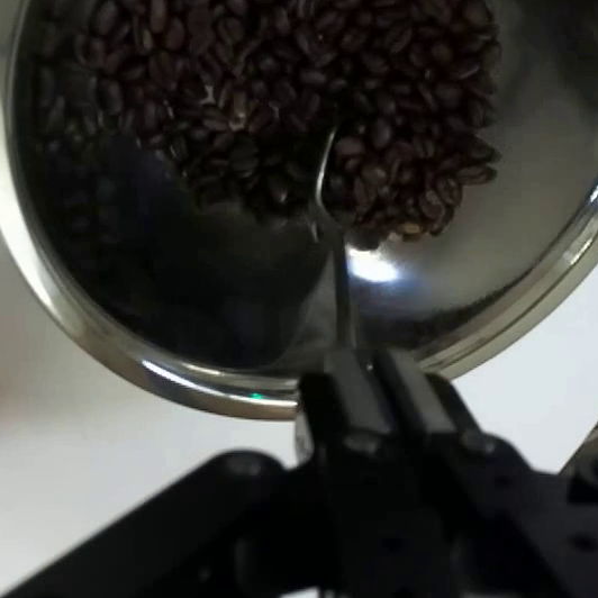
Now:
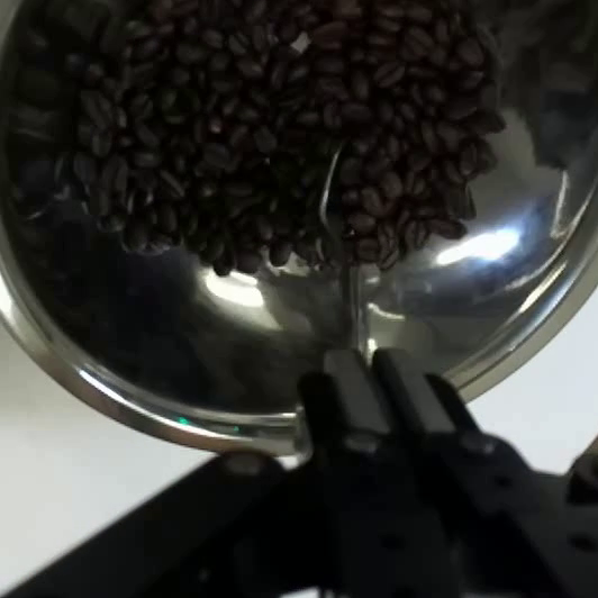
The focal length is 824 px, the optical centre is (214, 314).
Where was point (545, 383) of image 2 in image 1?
[586, 314]
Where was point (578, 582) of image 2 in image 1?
on the gripper
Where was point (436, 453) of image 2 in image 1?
on the gripper
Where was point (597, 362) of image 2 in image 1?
out of view
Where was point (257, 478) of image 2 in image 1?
on the gripper
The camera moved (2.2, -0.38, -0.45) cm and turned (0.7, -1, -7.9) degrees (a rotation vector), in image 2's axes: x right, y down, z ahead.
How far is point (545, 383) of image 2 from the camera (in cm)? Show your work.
Same point in image 1: (586, 314)
Lens distortion: small
Corrected for the turn = (586, 314) rotated by (-0.7, 1, 7.9) degrees = (599, 377)
Shift in x = 599 - 545 = 54 px
Pixels from centre = 599 - 214 = 385 px
Depth = (focal length * move right - pixels from centre * move ahead) / shift = (824 * 2.2 - 385 * (-0.45)) / 54 = (1812.8 - (-173.25)) / 54 = 1986.05 / 54 = 36.8 cm
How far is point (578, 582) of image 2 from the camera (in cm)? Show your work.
Same point in image 1: it moves with the camera, so can't triangulate
Depth ≈ 9.1 cm
